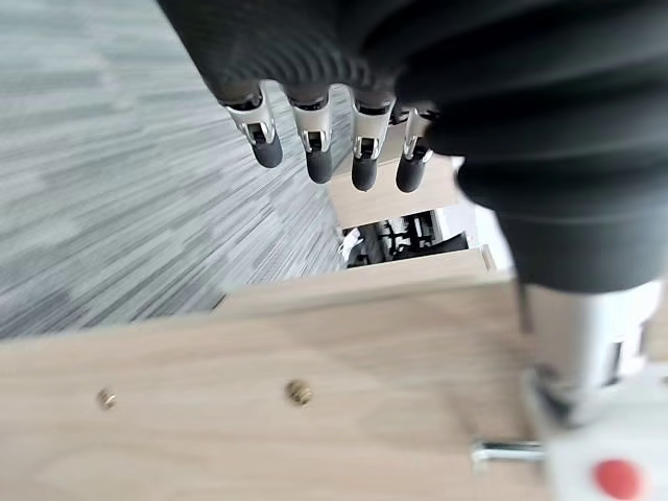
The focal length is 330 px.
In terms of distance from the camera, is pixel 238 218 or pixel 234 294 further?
pixel 238 218

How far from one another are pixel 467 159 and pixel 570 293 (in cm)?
3.2

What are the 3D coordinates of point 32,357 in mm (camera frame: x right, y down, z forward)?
(-150, 43, 159)

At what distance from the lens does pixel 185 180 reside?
3.365ft

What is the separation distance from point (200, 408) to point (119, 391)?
40 mm

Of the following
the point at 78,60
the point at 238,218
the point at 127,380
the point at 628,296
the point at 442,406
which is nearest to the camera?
the point at 628,296

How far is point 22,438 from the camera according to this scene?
0.459 ft

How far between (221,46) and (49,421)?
0.158 m

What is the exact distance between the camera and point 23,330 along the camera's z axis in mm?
610

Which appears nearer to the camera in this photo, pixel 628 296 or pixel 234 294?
pixel 628 296

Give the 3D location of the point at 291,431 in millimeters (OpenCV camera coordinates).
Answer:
(-15, 47, 96)

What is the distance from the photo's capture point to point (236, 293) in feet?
3.450

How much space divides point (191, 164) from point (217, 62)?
1.117 metres

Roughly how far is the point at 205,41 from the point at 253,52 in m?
0.011

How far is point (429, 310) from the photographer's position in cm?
9.6

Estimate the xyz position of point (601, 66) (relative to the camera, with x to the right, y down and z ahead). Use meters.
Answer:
(0.034, -0.026, 0.043)

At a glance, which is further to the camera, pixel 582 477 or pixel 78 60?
pixel 78 60

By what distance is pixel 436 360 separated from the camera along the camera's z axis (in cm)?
9.5

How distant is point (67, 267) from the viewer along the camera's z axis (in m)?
0.696

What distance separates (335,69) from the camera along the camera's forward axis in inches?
2.80

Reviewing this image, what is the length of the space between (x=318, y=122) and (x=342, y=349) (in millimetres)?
111

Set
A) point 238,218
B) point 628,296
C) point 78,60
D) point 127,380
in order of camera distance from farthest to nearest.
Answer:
point 238,218 > point 78,60 > point 127,380 > point 628,296

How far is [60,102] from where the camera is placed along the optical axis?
73.3cm
